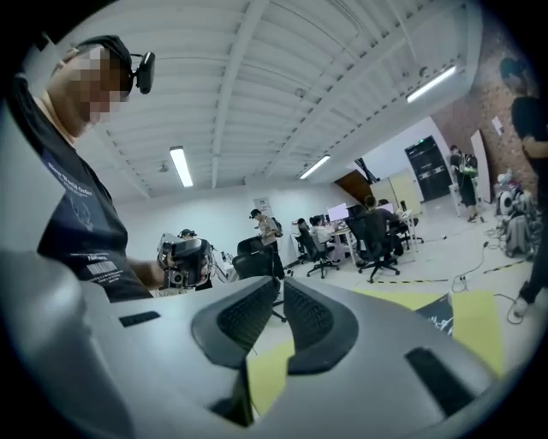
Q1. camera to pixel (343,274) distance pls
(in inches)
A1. Around 82.6 in.

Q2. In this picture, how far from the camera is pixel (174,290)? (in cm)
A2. 22.9 cm from the camera.

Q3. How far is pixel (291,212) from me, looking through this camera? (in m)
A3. 4.147 m.

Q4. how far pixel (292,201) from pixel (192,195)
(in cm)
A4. Around 303.2 cm, point to point.

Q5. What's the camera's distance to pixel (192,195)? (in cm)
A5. It's about 306.7 cm away.

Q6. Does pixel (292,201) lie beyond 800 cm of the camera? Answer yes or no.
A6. No

